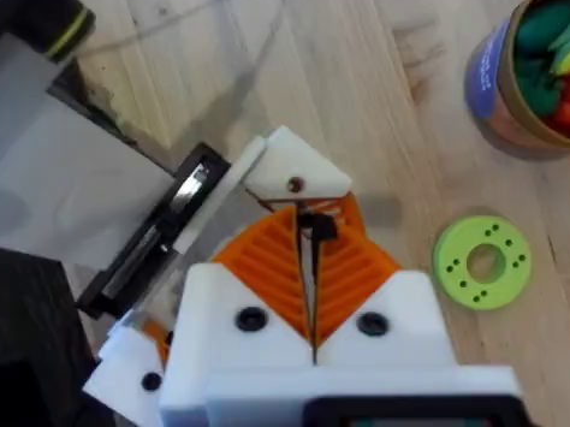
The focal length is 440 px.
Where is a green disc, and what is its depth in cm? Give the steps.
Location: (488, 232)
Endpoints: (433, 263), (530, 263)
Apparent size = 530 − 433 = 97 px
Physical size ≈ 9.1 cm
Depth = focal length × physical size / apparent size = 440 × 9.1 / 97 = 41.3 cm
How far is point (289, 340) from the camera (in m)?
0.130
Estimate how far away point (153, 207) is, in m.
0.213
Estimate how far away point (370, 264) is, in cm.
16.7
